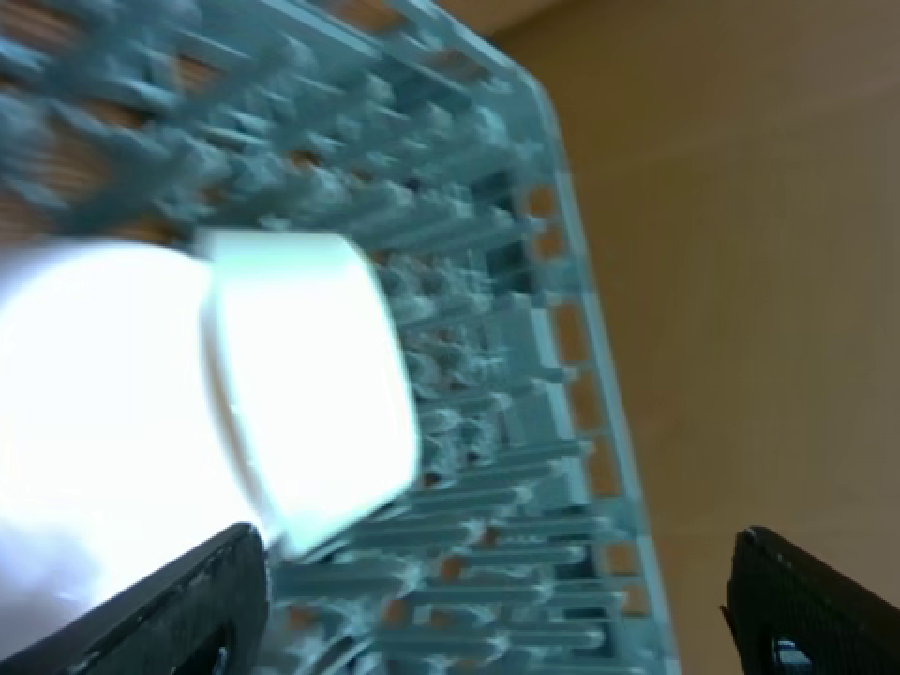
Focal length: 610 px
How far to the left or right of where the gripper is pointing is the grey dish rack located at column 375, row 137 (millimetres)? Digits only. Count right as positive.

-77

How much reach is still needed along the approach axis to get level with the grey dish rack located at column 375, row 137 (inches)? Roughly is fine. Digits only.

12

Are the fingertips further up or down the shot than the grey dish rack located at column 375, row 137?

down

